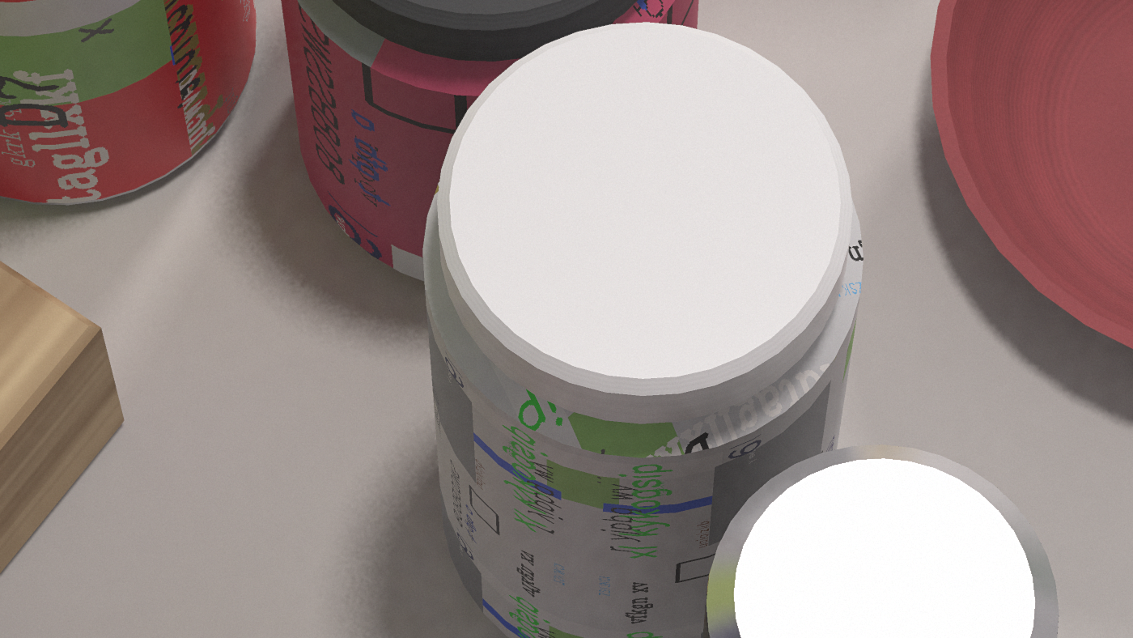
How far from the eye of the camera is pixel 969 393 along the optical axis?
0.78 m

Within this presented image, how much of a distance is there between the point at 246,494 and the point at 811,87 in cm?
13.7

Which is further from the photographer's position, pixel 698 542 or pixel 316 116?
pixel 316 116

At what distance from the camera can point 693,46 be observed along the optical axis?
66.2 cm

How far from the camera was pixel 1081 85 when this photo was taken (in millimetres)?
802

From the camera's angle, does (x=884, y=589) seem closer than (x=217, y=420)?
Yes

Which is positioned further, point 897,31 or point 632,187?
point 897,31

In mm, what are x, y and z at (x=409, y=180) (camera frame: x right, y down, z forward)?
(-28, -25, 745)

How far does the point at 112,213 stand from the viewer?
79.5cm

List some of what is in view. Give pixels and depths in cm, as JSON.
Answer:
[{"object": "jar", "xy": [630, 321], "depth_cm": 64.2}]

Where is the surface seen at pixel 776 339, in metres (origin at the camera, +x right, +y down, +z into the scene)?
(0.032, 0.003, 0.641)

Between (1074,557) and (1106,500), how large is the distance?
0.01m

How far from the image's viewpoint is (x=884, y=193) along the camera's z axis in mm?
797

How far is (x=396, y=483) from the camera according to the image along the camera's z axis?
0.77 metres

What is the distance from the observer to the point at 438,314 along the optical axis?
2.176 ft

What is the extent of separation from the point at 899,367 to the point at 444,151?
0.11 meters

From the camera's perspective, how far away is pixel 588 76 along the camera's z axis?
2.164 ft

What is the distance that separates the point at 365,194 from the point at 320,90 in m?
0.03
